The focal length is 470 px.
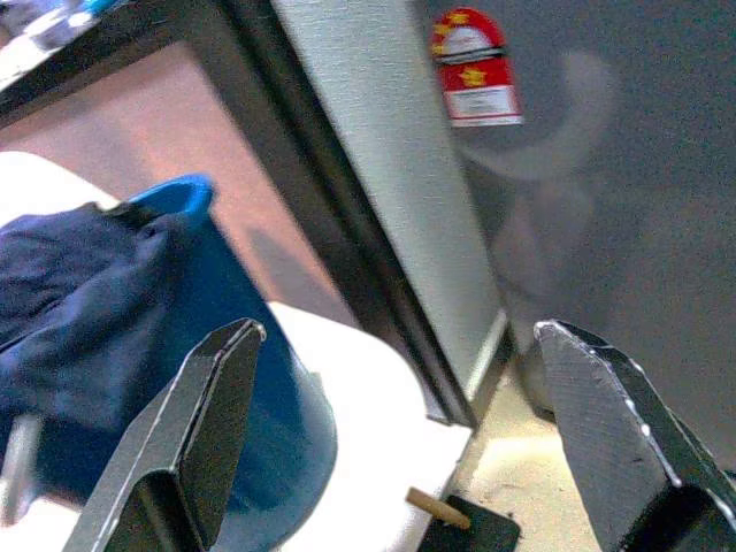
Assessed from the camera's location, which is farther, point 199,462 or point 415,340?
point 415,340

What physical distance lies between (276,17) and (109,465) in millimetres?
525

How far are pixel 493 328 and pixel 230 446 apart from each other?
871 mm

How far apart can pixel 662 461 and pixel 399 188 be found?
2.072 ft

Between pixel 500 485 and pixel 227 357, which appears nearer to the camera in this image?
pixel 227 357

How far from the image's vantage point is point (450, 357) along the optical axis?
32.69 inches

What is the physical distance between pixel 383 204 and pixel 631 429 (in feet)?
1.954

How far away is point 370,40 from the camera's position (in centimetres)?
58.6

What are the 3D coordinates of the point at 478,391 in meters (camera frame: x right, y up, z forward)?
(0.207, -0.226, 0.903)

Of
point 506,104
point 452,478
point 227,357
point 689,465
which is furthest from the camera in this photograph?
point 452,478

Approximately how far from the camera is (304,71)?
528 millimetres

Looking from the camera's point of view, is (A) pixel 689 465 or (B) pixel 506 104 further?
(B) pixel 506 104

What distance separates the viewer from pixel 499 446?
902mm

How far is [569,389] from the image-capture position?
9.6 cm

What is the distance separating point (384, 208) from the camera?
660 millimetres

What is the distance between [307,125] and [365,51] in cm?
13.4

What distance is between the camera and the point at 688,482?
6.4 centimetres

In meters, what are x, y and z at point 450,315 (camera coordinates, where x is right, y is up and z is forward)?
(0.136, -0.072, 0.816)

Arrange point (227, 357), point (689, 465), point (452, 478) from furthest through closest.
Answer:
point (452, 478), point (227, 357), point (689, 465)

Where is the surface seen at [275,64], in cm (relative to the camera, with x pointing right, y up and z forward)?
(-10.3, 22.5, 50.2)

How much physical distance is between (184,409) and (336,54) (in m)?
0.558

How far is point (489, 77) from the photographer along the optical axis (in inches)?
20.12

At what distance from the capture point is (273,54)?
1.634 ft
